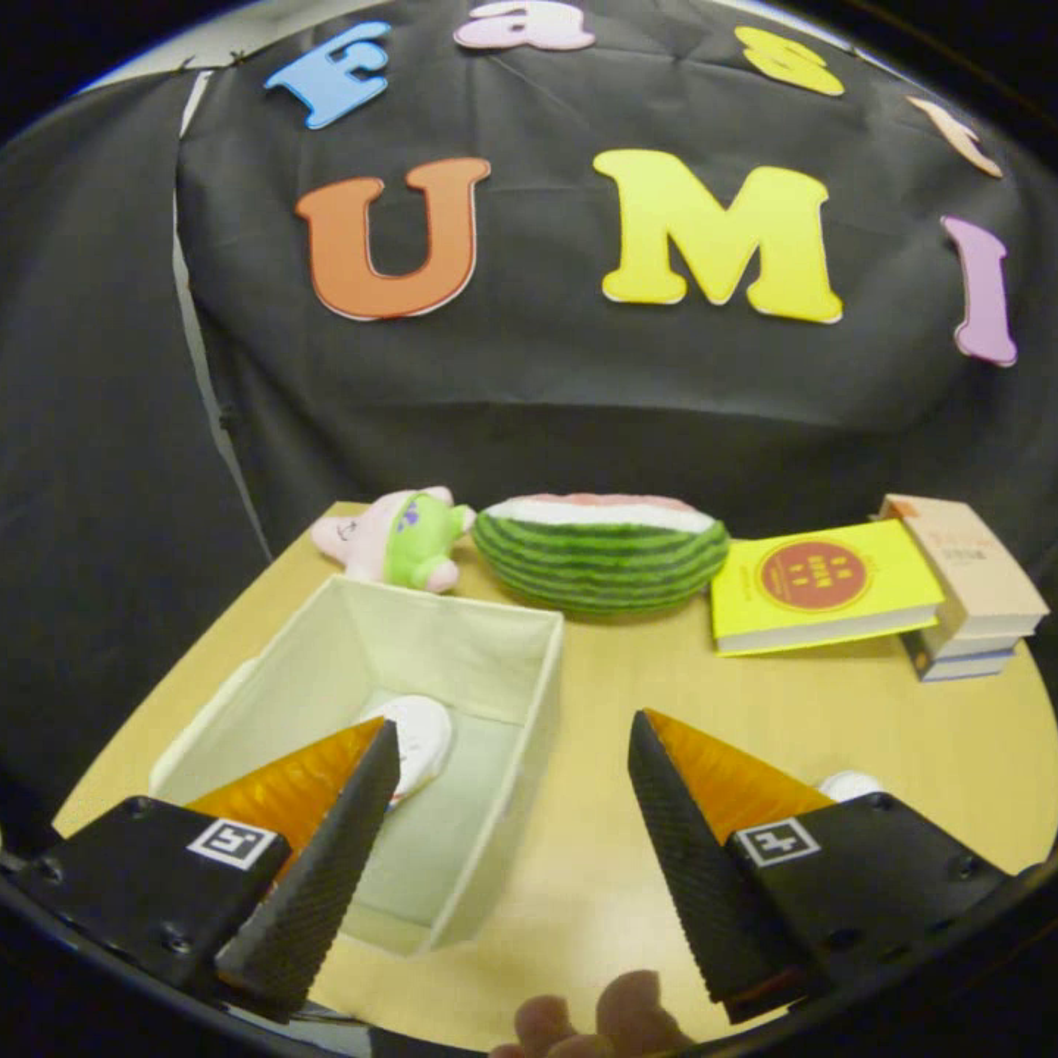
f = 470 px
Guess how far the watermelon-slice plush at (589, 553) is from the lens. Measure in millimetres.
463

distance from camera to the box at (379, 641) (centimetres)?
36.3

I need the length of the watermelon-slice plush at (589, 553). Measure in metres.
0.270

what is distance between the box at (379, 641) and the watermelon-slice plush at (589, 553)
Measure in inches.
8.8

